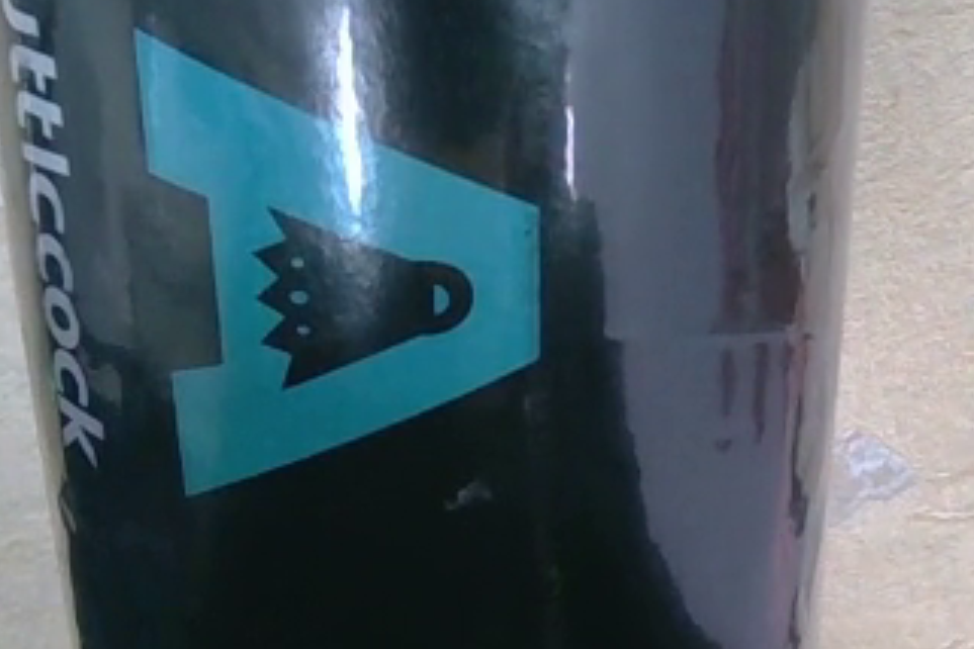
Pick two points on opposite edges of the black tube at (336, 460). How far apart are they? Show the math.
Actual size ~ 6.2 cm
Opposite edges: (53, 460), (820, 460)
Apparent size = 820 - 53 = 767 px
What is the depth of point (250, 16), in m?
0.083
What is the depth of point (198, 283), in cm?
9.0
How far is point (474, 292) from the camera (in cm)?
8.8
